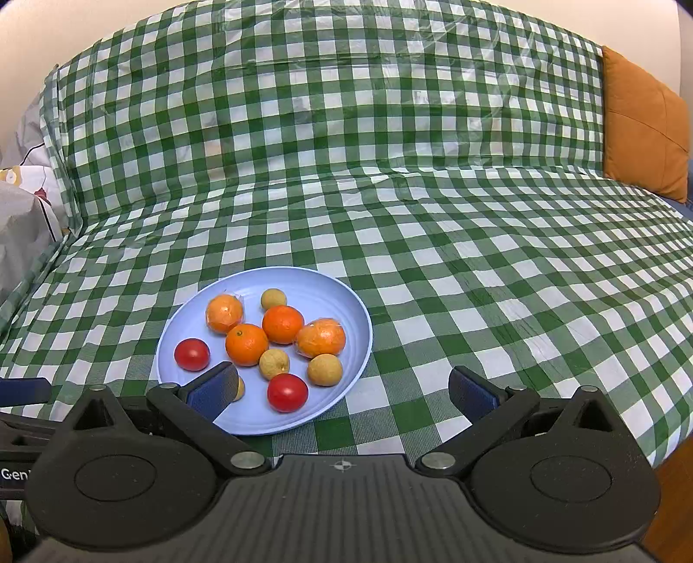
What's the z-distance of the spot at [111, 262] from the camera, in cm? About 42.7 cm.
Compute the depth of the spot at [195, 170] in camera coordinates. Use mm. About 581 mm.
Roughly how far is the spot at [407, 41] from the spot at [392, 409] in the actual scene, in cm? About 68.4 cm.
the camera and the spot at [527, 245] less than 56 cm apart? Yes.
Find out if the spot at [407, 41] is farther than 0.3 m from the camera Yes.
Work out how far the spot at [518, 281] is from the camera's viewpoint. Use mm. About 358 mm.
